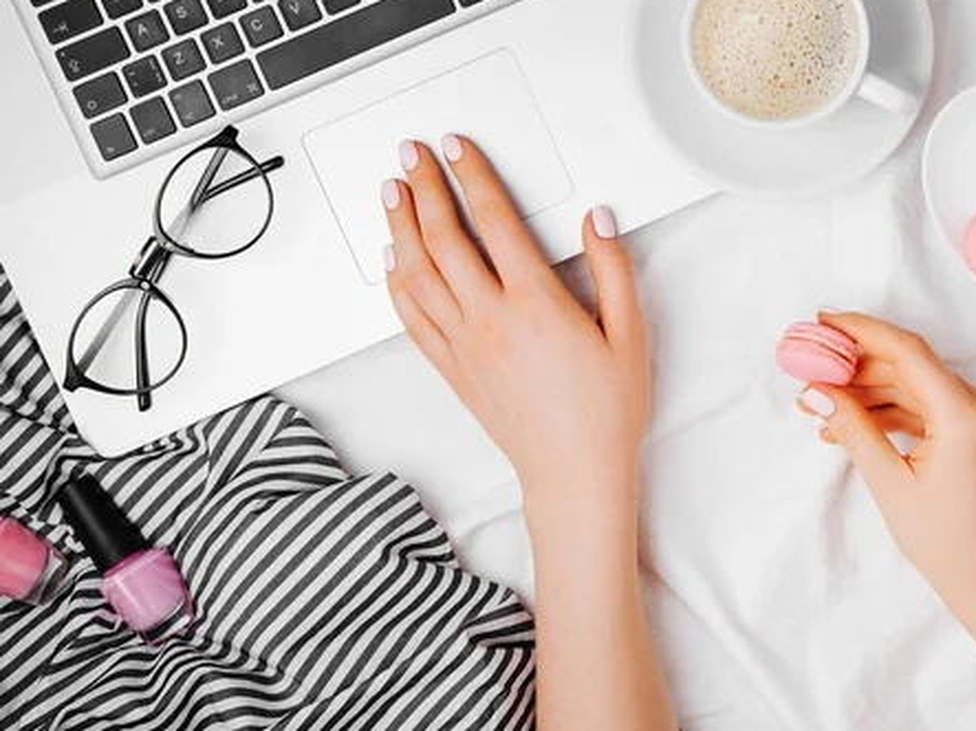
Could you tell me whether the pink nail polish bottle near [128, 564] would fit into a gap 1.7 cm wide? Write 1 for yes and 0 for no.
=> 0
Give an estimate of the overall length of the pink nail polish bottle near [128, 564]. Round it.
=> 9 cm
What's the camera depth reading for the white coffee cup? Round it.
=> 85 cm
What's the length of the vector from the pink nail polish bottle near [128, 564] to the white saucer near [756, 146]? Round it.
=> 35 cm
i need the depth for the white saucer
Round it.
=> 89 cm
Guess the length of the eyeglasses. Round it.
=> 13 cm
